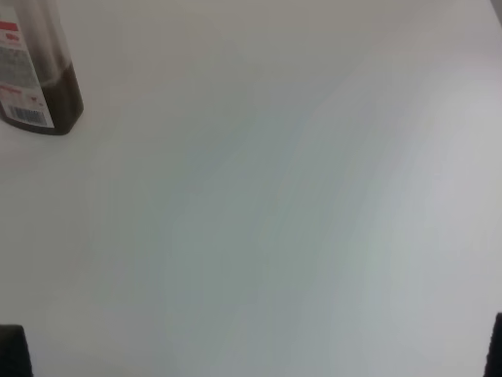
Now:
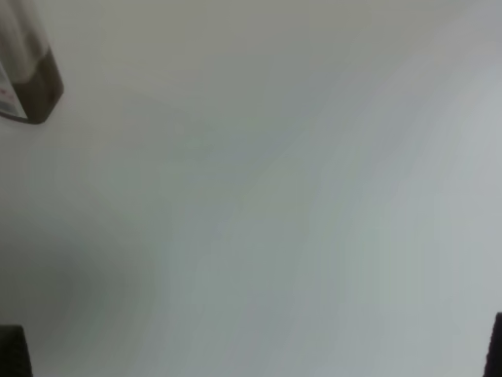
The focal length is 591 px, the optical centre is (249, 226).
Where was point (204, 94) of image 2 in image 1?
[199, 102]
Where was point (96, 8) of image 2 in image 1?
[104, 54]
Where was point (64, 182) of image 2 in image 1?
[87, 168]
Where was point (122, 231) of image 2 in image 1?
[139, 198]
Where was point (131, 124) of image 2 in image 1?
[140, 125]
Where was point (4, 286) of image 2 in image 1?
[41, 244]
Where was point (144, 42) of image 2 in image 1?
[145, 72]
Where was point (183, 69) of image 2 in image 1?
[179, 87]
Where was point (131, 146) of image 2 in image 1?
[142, 140]
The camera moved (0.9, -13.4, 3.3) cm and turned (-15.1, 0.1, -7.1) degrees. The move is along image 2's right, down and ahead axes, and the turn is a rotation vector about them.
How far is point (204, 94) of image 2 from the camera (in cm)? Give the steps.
In image 1: (199, 102)
Lens distortion: small
With the camera's turn undone = (199, 102) rotated by (15.1, -0.1, 7.1) degrees = (221, -80)
Shift in y = -80 − 94 = -174 px
Pixels from centre = -80 − 226 = -306 px
Depth = (focal length × move down − pixels from centre × move ahead) ÷ shift = (591 × (-13.4) − (-306) × 3.3) ÷ (-174) = (-7919.4 − (-1009.8)) ÷ (-174) = -6909.6 ÷ (-174) = 39.7 cm
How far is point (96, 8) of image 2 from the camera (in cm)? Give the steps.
In image 1: (104, 54)
Lens distortion: small
With the camera's turn undone = (104, 54) rotated by (15.1, -0.1, 7.1) degrees = (120, -154)
Shift in y = -154 − 8 = -162 px
Pixels from centre = -154 − 226 = -380 px
Depth = (focal length × move down − pixels from centre × move ahead) ÷ shift = (591 × (-13.4) − (-380) × 3.3) ÷ (-162) = (-7919.4 − (-1254)) ÷ (-162) = -6665.4 ÷ (-162) = 41.1 cm
